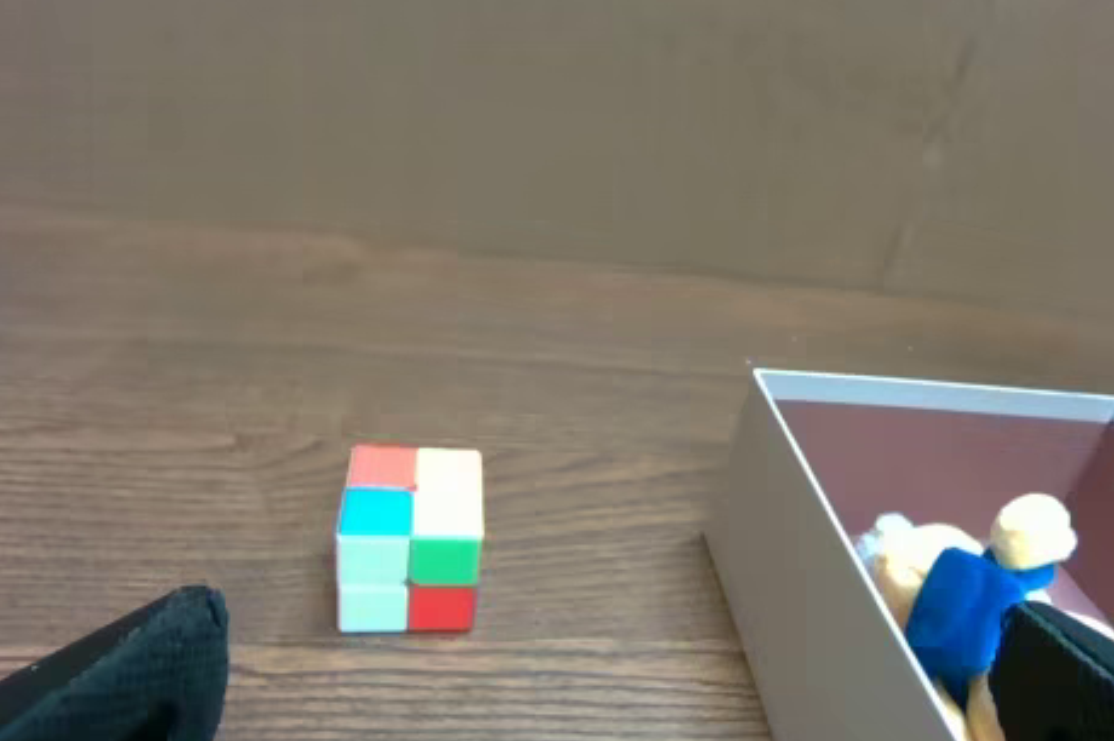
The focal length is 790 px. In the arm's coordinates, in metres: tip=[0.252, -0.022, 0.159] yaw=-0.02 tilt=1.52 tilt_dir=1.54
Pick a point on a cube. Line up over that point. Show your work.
Cube: at (410, 504)
Going straight down, the gripper lands: below the picture
Error right in the picture ~ -0.051 m
Error up in the picture ~ 0.152 m
Picture right, in the arm's axes = (cos(yaw), sin(yaw)) = (cos(-0.02), sin(-0.02)) = (1.000, -0.020)
Picture up, in the arm's axes = (-sin(yaw), cos(yaw)) = (0.020, 1.000)
Move = error right * picture right + error up * picture up = -0.051 * (1.000, -0.020) + 0.152 * (0.020, 1.000) = (-0.048, 0.153) m
New position = tip + move = (0.252, -0.022) + (-0.048, 0.153) = (0.204, 0.131) m
Length of the move = sqrt((-0.048)**2 + 0.153**2) = 0.160 m
Lined up before the move (within 0.02 m)? 0.160 >= 0.02, so no
